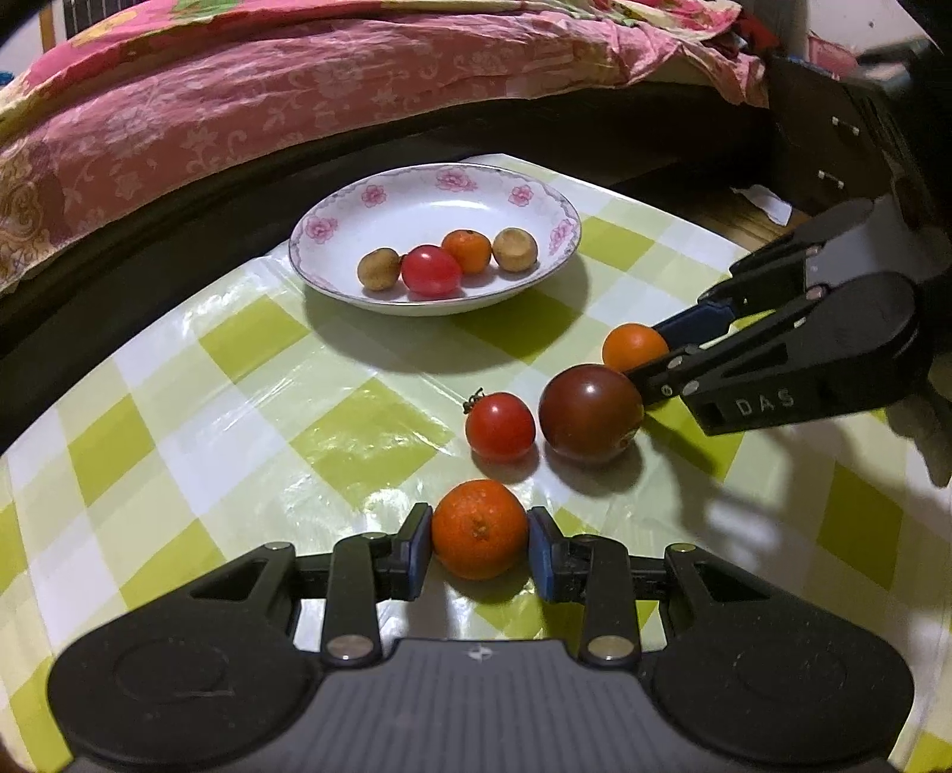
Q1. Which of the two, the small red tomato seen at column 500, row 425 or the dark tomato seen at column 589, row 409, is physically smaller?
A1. small red tomato

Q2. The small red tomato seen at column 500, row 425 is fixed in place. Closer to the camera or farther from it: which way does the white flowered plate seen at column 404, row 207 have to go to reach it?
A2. closer

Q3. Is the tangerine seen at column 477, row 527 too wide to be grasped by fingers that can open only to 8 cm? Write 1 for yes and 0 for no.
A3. 0

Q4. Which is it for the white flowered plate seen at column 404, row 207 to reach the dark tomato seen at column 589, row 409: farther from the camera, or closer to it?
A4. closer

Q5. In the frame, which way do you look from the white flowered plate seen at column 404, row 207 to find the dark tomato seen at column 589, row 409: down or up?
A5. down

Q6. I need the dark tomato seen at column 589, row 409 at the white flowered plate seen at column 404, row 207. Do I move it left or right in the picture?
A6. left

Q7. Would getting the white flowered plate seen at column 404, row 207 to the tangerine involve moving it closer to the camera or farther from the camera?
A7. closer

